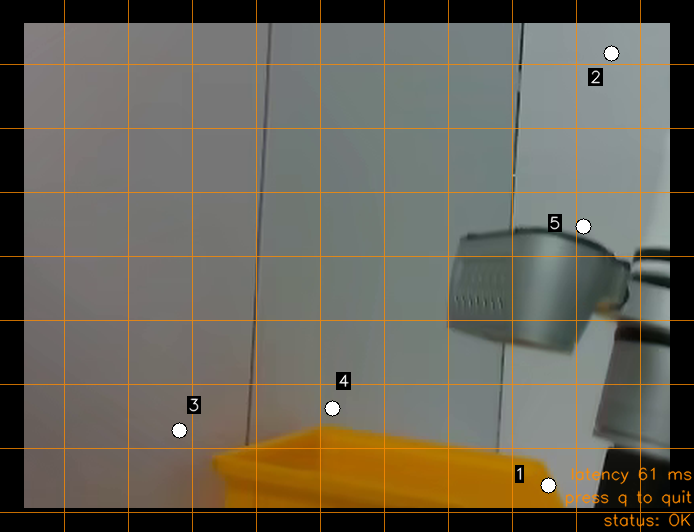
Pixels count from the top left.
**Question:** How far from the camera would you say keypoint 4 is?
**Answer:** 80.2 cm.

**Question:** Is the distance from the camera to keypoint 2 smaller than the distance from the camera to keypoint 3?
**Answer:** Nope.

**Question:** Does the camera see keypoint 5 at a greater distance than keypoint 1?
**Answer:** Yep.

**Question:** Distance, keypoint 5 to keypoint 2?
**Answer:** 17.9 cm.

